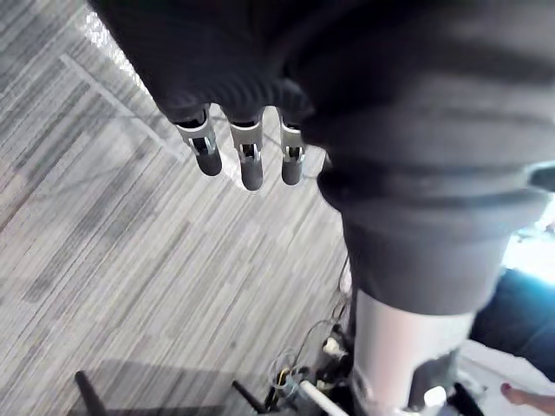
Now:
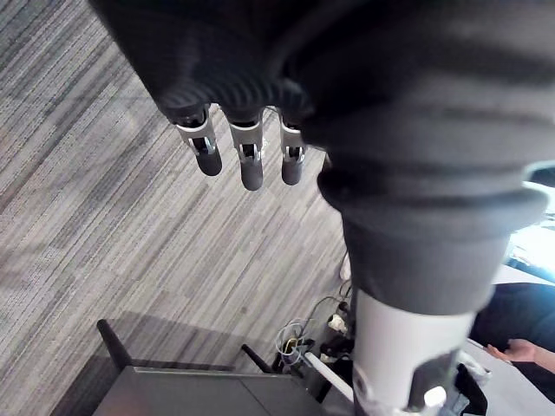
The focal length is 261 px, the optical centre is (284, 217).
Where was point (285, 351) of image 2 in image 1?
[279, 383]
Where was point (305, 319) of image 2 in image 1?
[299, 346]
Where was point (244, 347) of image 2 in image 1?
[234, 383]
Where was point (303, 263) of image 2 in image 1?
[292, 289]
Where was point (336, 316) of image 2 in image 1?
[330, 340]
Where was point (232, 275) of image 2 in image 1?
[219, 309]
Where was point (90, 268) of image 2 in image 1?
[66, 319]
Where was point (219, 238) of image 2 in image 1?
[204, 274]
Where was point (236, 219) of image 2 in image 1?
[221, 253]
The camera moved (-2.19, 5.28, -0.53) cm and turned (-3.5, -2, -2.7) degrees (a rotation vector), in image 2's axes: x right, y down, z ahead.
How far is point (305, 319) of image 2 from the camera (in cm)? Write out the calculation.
Same point in image 1: (299, 346)
Lens distortion: small
Corrected for the turn = (299, 346) rotated by (3.5, 2, 2.7) degrees = (302, 328)
Parallax in y = 328 − 319 = 9 px, too small to triangulate
Depth ≈ 163.1 cm
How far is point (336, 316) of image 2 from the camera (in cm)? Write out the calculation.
Same point in image 1: (330, 340)
Lens distortion: small
Corrected for the turn = (330, 340) rotated by (3.5, 2, 2.7) degrees = (333, 324)
Parallax in y = 324 − 316 = 8 px, too small to triangulate
Depth ≈ 187.8 cm
